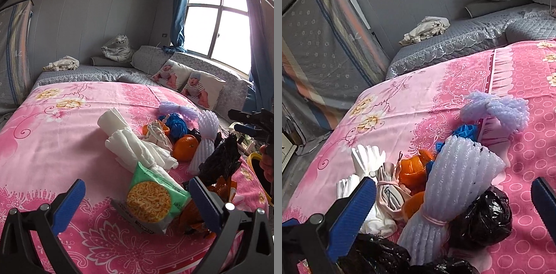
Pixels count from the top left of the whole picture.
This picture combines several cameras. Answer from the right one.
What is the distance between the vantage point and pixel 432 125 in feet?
1.16

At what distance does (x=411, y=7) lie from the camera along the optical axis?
188.3 centimetres

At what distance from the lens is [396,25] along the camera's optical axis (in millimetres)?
2032

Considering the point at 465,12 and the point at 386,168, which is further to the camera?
the point at 465,12

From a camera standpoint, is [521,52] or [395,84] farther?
[395,84]

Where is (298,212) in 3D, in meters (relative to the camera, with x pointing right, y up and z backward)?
(-0.297, -0.181, -0.374)

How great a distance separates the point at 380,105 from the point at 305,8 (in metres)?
1.90

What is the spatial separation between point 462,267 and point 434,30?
182.3 centimetres

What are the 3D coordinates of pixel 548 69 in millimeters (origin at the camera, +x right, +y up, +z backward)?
(239, 125, -287)

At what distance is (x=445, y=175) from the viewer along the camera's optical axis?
153mm

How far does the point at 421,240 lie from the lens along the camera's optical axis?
0.15 meters

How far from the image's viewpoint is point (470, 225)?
0.477ft

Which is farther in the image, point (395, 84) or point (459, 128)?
point (395, 84)

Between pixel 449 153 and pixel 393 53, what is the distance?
238.7 cm

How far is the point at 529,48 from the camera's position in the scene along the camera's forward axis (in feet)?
1.22

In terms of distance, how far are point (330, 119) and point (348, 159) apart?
214.3 cm

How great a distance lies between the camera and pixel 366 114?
0.55 m
